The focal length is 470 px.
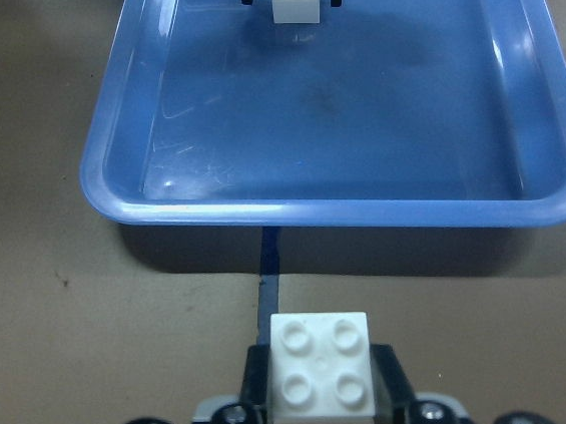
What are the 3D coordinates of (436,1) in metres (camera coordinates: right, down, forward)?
(0.109, -0.149, 0.328)

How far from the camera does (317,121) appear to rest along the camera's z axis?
28.7 cm

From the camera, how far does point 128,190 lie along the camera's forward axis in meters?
0.257

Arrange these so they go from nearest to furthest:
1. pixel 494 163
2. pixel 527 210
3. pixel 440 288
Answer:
pixel 527 210
pixel 440 288
pixel 494 163

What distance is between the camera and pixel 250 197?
0.266m

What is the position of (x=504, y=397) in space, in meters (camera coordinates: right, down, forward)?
(0.101, 0.085, 0.212)

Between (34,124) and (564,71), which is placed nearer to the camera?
(564,71)

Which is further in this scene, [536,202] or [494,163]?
[494,163]

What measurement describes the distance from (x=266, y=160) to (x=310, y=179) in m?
0.029

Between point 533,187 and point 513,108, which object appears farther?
point 513,108

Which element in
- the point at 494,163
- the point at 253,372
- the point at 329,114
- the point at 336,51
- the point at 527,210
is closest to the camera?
the point at 253,372

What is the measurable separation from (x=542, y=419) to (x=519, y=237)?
15.9 cm

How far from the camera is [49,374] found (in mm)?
230

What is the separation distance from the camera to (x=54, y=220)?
269 millimetres

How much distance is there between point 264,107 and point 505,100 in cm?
14.7

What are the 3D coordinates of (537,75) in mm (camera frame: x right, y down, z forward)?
(142, -76, 259)

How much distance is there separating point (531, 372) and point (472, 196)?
9.3 centimetres

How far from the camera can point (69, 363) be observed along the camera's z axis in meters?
0.232

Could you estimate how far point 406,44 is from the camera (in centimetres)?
31.2

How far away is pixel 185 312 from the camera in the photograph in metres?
0.240

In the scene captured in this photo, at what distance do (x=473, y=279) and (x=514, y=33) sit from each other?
0.520 ft

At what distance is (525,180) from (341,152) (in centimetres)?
10.3

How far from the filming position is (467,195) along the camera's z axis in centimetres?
25.8
